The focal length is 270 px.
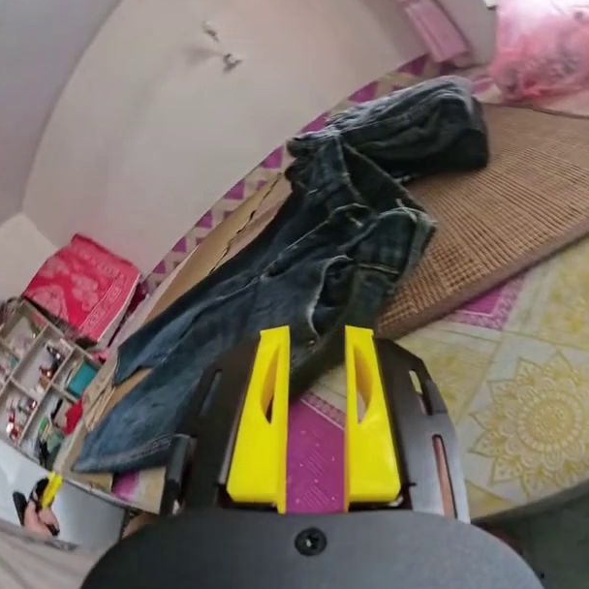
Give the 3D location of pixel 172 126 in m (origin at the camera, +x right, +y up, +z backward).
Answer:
(-1.193, 1.648, -2.310)

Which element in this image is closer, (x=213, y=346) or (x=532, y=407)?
(x=532, y=407)

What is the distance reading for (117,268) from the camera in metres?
3.24

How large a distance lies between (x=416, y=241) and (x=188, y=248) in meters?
3.19

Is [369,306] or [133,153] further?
[133,153]

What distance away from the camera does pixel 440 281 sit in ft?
0.97

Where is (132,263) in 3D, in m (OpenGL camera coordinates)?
(-2.167, 0.452, -3.367)

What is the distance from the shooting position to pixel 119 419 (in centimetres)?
68.4

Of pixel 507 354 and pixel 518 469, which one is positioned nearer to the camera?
pixel 518 469

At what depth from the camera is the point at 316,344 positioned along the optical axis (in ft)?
1.07

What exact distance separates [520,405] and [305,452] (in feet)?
0.70

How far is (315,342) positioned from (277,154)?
2374 mm

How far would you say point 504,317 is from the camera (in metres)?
0.21

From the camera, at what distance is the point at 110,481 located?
0.50 meters

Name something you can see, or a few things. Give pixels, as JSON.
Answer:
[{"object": "pink bag", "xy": [562, 36]}, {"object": "patterned sheet", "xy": [570, 323]}]

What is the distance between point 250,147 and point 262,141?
12.1 cm

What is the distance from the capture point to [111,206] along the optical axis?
2.86 meters

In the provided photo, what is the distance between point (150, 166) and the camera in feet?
8.40
